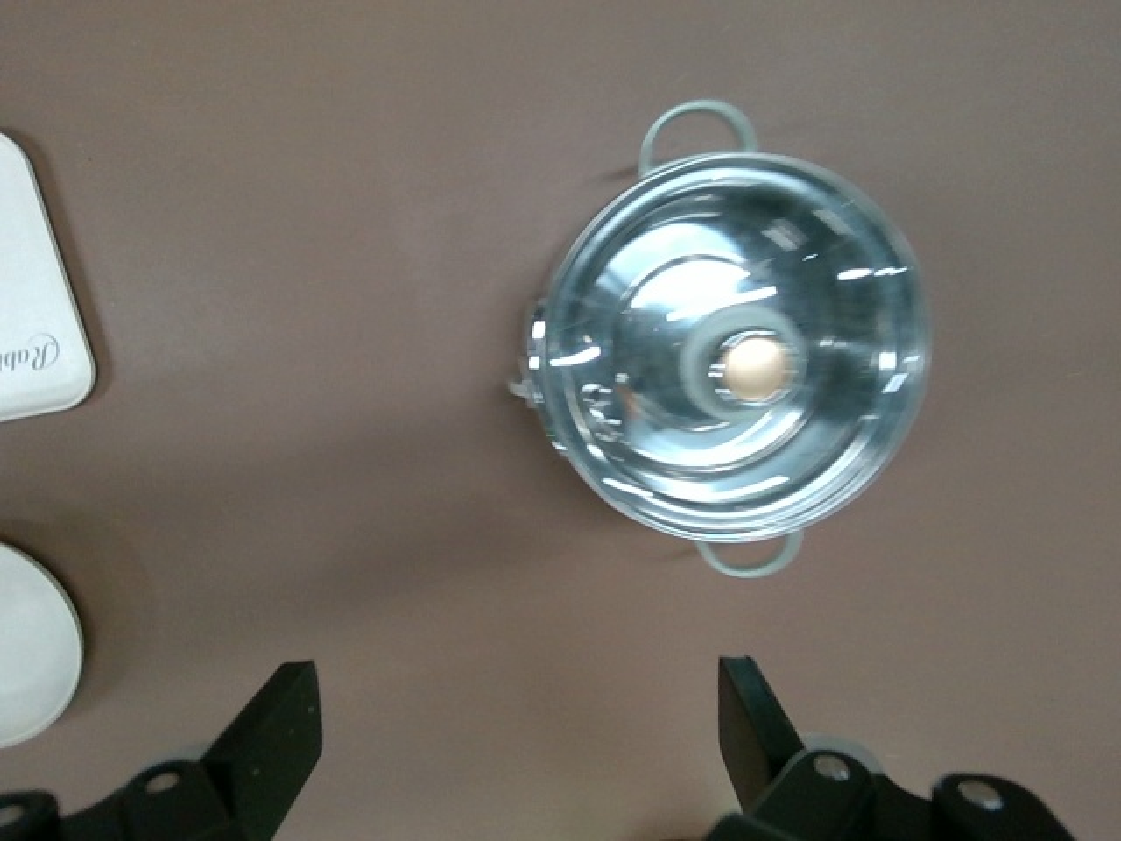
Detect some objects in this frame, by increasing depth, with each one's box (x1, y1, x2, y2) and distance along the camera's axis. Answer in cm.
glass lid pot: [518, 102, 928, 571]; 37.6 cm
white plastic box: [0, 135, 95, 422]; 54.4 cm
white round lid: [0, 543, 82, 748]; 56.8 cm

